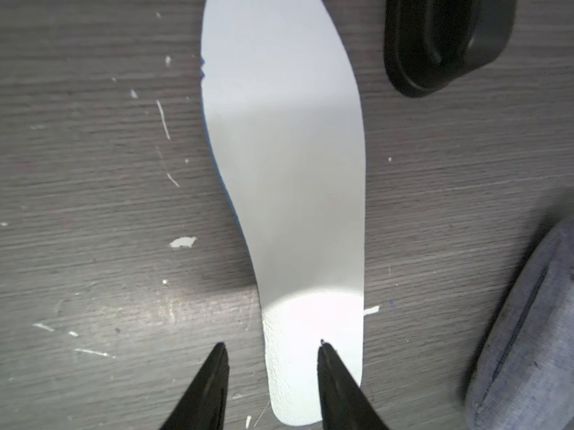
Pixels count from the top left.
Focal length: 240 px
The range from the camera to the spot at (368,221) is 14 centimeters.
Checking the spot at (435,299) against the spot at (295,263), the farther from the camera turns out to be the spot at (435,299).
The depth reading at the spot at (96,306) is 12 centimeters.
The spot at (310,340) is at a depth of 14 centimeters.
